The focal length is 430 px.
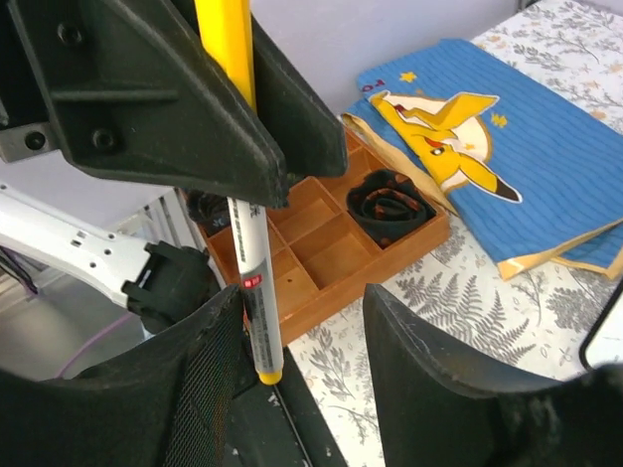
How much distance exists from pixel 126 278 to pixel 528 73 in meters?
0.64

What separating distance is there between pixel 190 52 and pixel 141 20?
0.01 meters

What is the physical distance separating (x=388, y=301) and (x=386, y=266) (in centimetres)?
38.0

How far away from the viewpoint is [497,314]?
17.84 inches

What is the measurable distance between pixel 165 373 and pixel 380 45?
2.542 feet

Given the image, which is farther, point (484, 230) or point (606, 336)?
point (484, 230)

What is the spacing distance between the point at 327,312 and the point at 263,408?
12.6cm

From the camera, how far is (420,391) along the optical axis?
0.07 metres

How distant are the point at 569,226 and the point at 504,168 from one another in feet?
0.38

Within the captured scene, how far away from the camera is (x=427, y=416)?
71 mm

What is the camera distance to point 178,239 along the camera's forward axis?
2.196ft

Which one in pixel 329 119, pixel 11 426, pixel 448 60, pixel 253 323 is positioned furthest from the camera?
pixel 448 60

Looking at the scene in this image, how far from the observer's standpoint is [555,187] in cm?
50.0

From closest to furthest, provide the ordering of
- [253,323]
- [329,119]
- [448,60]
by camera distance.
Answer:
[329,119] < [253,323] < [448,60]

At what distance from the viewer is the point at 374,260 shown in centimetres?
48.1

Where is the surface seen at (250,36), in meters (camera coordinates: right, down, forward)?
(-0.014, -0.045, 0.098)

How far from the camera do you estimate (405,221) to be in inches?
19.11

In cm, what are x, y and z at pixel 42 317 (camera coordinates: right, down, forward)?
(-41.4, 12.9, 64.8)

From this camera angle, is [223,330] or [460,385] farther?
[223,330]

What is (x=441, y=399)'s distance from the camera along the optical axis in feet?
0.21

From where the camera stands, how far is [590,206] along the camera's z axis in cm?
47.2

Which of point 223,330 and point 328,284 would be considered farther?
point 328,284

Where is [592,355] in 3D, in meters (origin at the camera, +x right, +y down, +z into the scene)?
(0.245, 0.106, 0.371)
